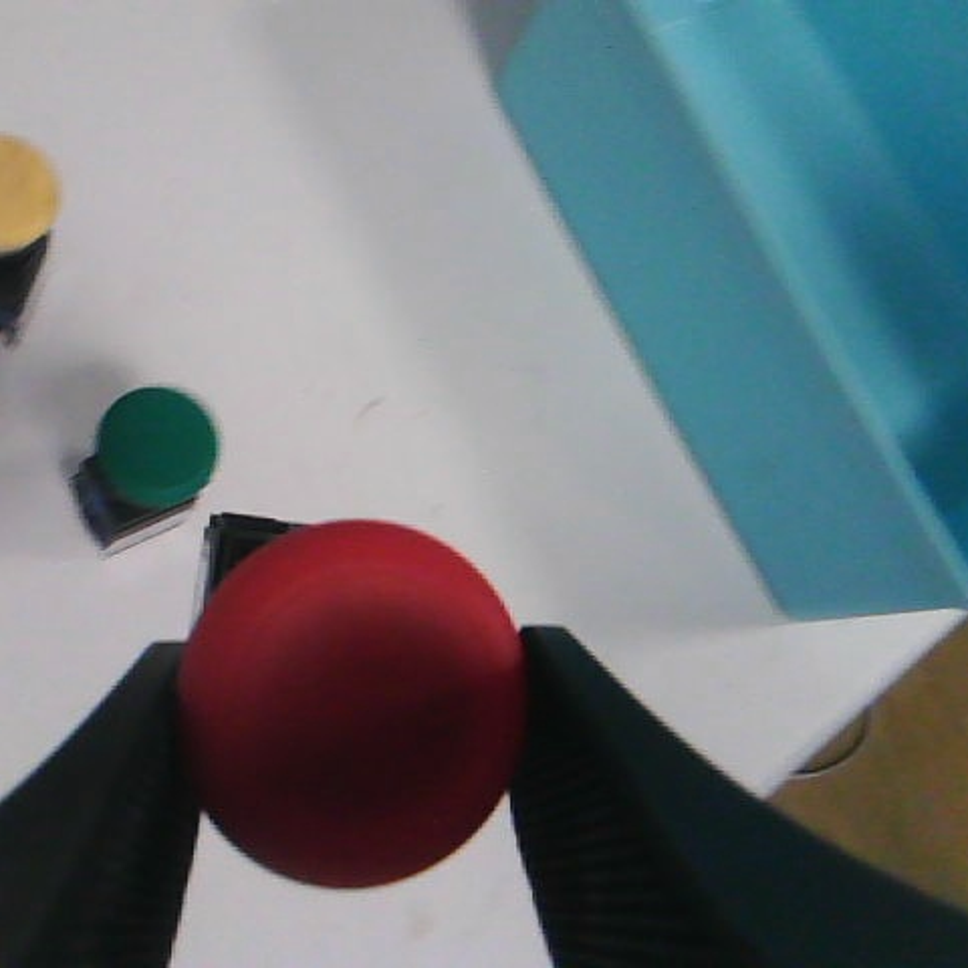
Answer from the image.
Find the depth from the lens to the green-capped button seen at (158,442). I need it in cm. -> Approximately 32.0 cm.
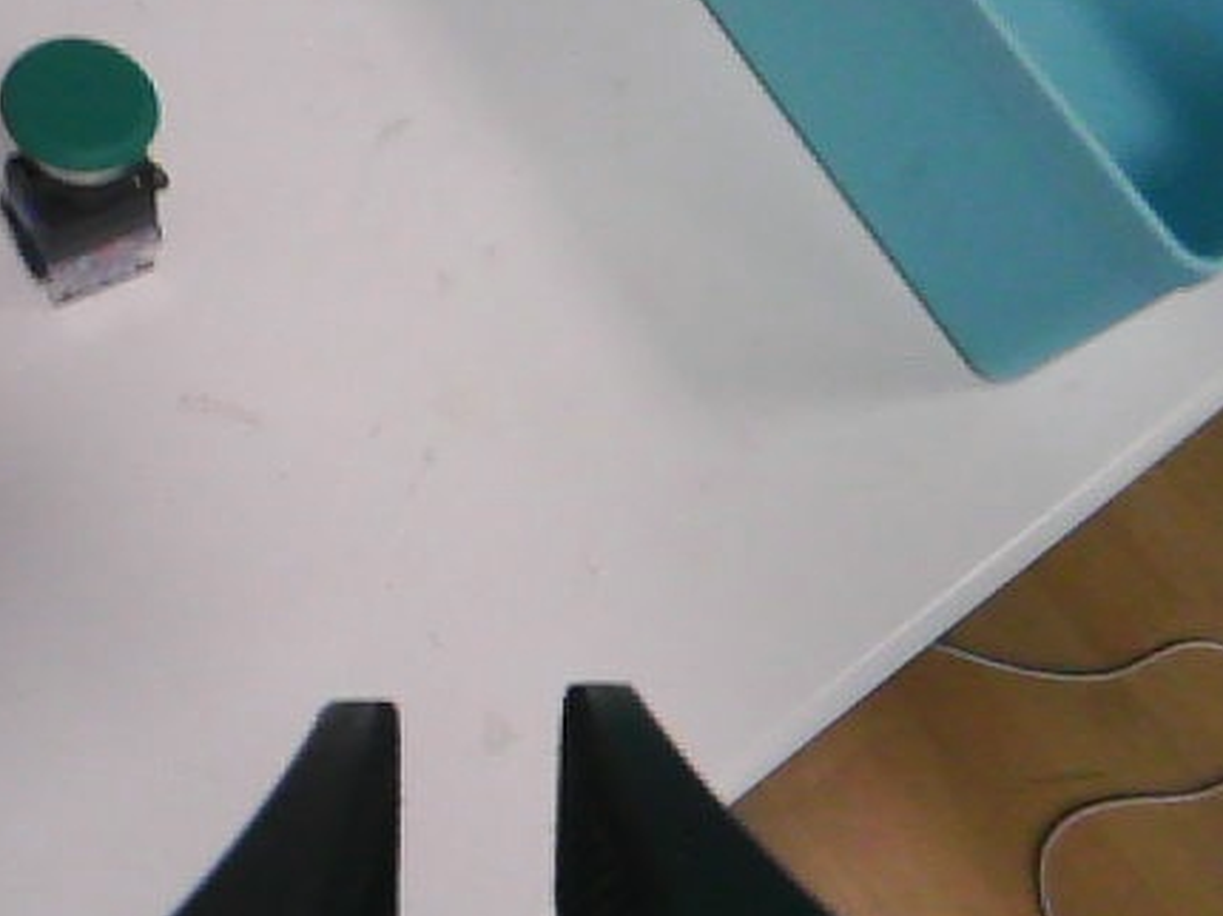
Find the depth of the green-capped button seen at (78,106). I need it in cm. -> Approximately 35.6 cm.
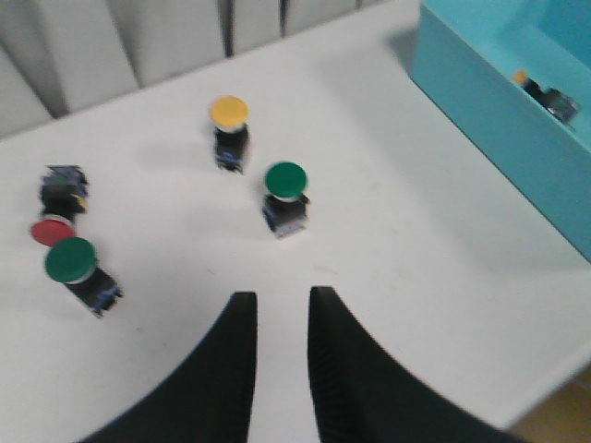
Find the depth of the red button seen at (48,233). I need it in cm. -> Approximately 42.4 cm.
